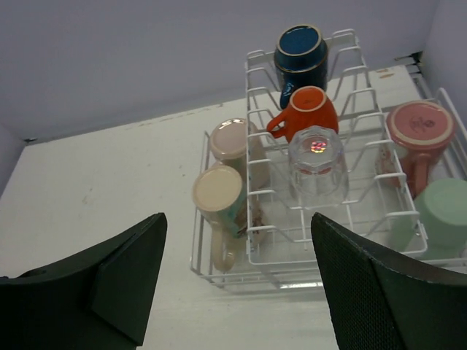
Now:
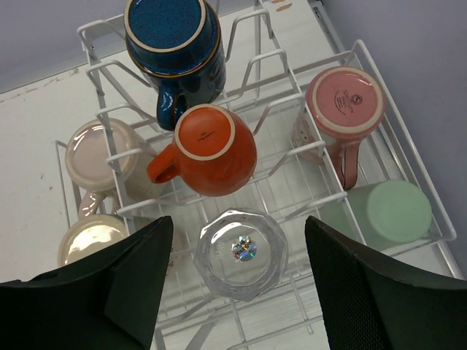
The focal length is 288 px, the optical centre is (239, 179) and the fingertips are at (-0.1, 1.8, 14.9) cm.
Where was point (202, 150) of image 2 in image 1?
[304, 107]
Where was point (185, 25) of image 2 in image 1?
[308, 45]
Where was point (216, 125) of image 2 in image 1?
[315, 95]
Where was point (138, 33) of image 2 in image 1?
[283, 47]
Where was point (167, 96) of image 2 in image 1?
[290, 85]
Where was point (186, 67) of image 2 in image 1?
[304, 68]
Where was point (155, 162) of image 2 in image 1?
[273, 121]
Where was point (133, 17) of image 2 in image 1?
[282, 40]
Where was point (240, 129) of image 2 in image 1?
[329, 101]
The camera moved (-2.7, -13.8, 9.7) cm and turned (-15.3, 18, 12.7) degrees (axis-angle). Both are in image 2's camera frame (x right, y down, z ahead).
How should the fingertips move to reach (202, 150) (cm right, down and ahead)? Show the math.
Match in image 1: (304, 107)
Lens distortion: small
Without the rotation = (304, 107) rotated by (15.3, -18, -12.7) degrees = (186, 15)
Disparity in y = 15 − 150 = -135 px
Pixels from centre = 15 − 179 = -164 px
Depth = (focal length × move down − pixels from centre × move ahead) ÷ disparity = (288 × (-13.8) − (-164) × 9.7) ÷ (-135) = (-3974.4 − (-1590.8)) ÷ (-135) = -2383.6 ÷ (-135) = 17.7 cm
Right of the camera = (x − centre x) × depth ÷ focal length = (202 − 239) × 17.7 ÷ 288 = -2.3 cm
Down from the camera = (y − centre y) × depth ÷ focal length = (150 − 179) × 17.7 ÷ 288 = -1.8 cm
Offset = (right, down, depth) − fingertips = (-2.3, -1.8, 17.7) − (-0.1, 1.8, 14.9) = (-2.2, -3.6, 2.8) cm
Between the fingers? no
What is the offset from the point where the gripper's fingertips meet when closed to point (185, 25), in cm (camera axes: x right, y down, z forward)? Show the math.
Match in image 1: (308, 45)
Lens distortion: small
Without the rotation = (308, 45) rotated by (15.3, -18, -12.7) degrees = (174, -67)
Disparity in y = -67 − 25 = -92 px
Pixels from centre = -67 − 179 = -246 px
Depth = (focal length × move down − pixels from centre × move ahead) ÷ disparity = (288 × (-13.8) − (-246) × 9.7) ÷ (-92) = (-3974.4 − (-2386.2)) ÷ (-92) = -1588.2 ÷ (-92) = 17.3 cm
Right of the camera = (x − centre x) × depth ÷ focal length = (185 − 239) × 17.3 ÷ 288 = -3.2 cm
Down from the camera = (y − centre y) × depth ÷ focal length = (25 − 179) × 17.3 ÷ 288 = -9.3 cm
Offset = (right, down, depth) − fingertips = (-3.2, -9.3, 17.3) − (-0.1, 1.8, 14.9) = (-3.1, -11.1, 2.4) cm
Between the fingers? no
